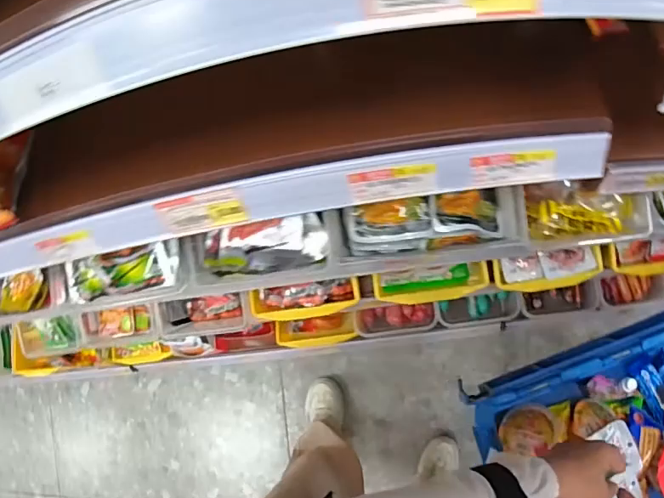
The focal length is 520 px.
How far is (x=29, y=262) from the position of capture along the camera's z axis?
44.0 cm

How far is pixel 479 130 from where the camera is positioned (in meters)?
0.353

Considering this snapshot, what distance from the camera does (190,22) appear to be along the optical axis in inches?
7.80

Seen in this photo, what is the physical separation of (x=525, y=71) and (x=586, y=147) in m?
0.080

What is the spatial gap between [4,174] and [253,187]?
0.779 feet

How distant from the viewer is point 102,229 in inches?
16.24

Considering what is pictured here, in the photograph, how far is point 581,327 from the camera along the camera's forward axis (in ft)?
3.846

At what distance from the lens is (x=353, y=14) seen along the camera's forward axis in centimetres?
19.6

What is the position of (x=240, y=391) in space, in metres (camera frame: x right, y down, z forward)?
(-0.244, 0.368, 1.316)

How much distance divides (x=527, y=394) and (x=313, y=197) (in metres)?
0.304

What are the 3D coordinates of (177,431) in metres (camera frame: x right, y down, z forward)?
(-0.429, 0.487, 1.313)

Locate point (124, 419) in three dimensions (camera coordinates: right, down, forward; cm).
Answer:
(-59.8, 46.7, 134.2)

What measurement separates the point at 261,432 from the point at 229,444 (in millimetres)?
98

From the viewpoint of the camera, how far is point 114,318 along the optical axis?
33.66 inches

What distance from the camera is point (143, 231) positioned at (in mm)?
415

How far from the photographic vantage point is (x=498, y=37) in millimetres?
375
